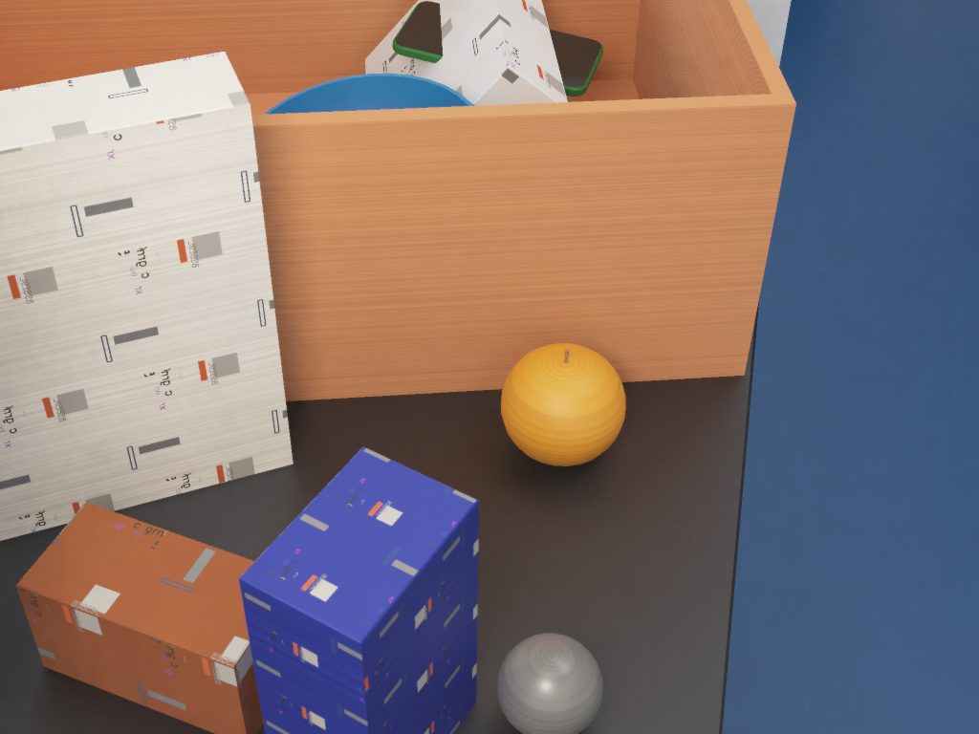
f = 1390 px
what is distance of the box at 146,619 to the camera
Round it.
0.72 m
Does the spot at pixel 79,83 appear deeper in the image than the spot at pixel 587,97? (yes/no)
no
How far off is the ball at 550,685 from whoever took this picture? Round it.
0.72 m
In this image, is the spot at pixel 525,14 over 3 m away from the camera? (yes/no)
no
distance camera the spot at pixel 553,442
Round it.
0.86 m
